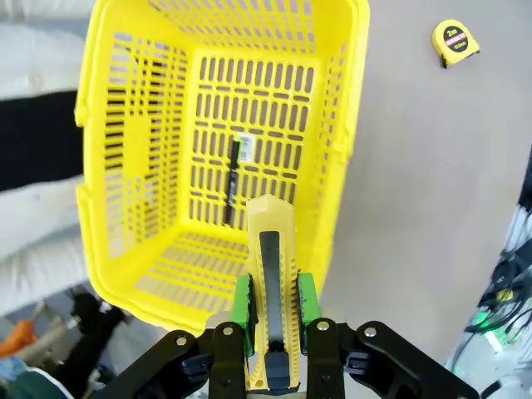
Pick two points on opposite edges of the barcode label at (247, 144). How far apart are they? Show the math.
True size ≈ 4.0 cm
Opposite edges: (247, 134), (247, 162)
Size in pixels = 162 - 134 = 28 px
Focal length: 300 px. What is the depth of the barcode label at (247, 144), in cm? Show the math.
Distance = focal length · true size / size in pixels = 300 · 4.0 / 28 = 42.9 cm
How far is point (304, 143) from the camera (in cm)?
40.0
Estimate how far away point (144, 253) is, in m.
0.382
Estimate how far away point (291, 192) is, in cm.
42.7
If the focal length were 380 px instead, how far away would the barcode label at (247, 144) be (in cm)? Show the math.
Distance = focal length · true size / size in pixels = 380 · 4.0 / 28 = 54.3 cm
